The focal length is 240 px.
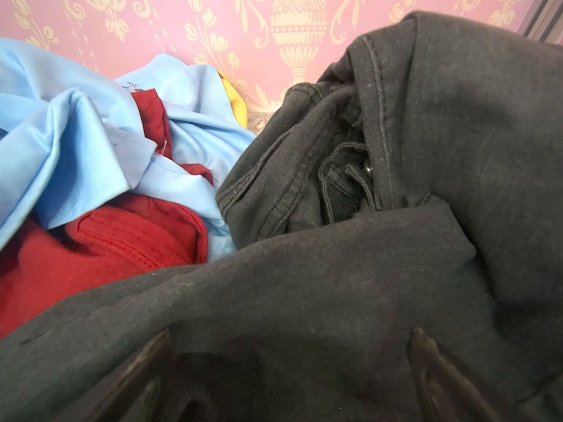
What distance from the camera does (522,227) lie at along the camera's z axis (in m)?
0.11

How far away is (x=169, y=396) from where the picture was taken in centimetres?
8.3

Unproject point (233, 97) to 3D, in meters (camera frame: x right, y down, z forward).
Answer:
(-0.070, -0.155, 0.343)

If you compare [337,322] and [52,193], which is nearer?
[337,322]

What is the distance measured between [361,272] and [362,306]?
0.55 inches

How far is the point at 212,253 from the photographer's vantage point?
6.24 inches

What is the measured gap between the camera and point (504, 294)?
0.458ft

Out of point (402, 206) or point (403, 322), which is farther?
point (402, 206)

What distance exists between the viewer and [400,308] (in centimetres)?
12.2

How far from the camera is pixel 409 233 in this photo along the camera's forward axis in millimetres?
122

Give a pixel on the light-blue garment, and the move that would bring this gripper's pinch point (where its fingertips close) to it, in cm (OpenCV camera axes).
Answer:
[58,146], offset (-11.9, -8.0, 3.2)

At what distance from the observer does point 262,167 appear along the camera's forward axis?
5.86 inches

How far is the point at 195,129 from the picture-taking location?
264mm

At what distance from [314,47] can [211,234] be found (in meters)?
0.33

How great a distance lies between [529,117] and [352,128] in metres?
0.08

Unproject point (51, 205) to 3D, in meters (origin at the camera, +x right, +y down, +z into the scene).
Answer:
(-0.129, -0.003, 0.136)

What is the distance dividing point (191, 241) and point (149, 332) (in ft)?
0.24
